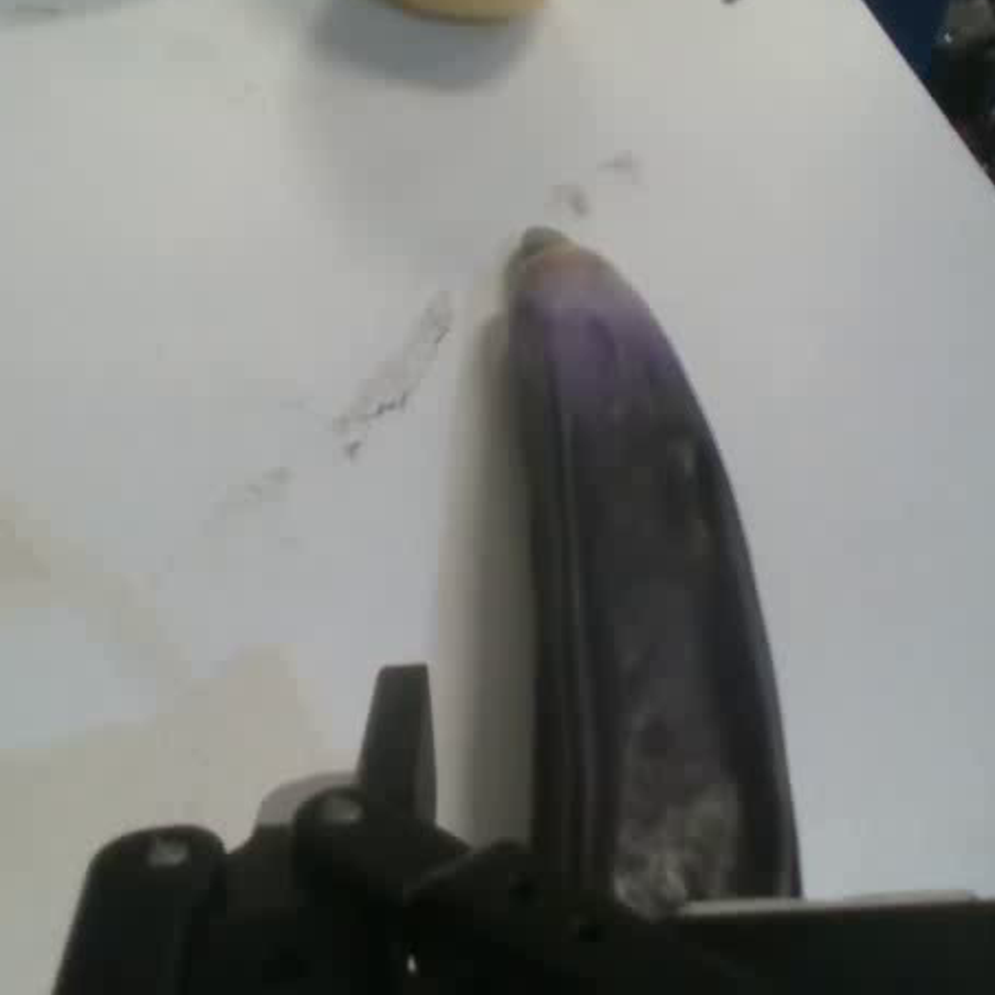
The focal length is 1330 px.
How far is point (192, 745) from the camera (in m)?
0.22
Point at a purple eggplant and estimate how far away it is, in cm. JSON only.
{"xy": [661, 795], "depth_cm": 20.3}
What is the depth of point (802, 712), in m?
0.25
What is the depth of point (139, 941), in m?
0.11
